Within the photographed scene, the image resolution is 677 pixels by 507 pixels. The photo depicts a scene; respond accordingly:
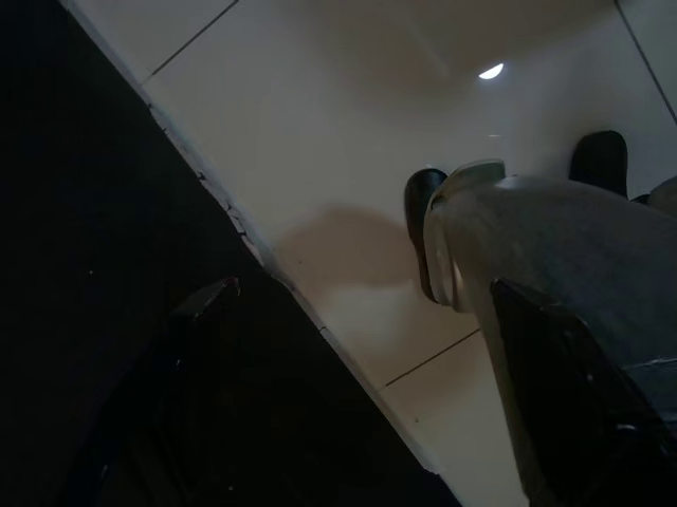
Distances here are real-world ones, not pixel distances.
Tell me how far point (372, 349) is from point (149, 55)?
499mm

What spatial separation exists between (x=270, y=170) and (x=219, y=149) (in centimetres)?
7.1

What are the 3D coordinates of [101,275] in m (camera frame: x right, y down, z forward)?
(-0.276, 0.024, 0.488)

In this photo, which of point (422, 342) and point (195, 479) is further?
point (422, 342)

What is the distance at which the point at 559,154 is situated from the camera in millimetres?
537

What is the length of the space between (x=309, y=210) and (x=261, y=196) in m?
0.066

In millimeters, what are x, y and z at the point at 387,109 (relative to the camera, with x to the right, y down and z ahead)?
(62, -185, 539)

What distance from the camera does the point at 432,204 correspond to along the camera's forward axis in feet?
1.110

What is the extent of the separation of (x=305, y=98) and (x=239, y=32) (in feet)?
0.379

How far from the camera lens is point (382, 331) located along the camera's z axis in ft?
2.030

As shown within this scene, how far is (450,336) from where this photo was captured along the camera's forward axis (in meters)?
0.622

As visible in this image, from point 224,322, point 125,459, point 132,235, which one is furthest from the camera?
point 132,235

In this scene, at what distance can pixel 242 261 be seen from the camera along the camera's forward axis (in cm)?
57.8

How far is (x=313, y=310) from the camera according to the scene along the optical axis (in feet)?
1.998

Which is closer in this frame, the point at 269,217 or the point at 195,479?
the point at 195,479

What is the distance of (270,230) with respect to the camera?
580 mm

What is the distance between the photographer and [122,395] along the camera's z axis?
0.223 ft

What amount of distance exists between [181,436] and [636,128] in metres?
0.630

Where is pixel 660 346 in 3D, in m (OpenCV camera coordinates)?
(0.073, 0.021, 0.095)

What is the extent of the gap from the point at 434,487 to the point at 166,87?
0.720 meters

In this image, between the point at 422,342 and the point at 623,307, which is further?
the point at 422,342

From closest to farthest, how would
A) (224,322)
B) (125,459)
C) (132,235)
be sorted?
(125,459)
(224,322)
(132,235)

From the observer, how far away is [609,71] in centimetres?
50.7
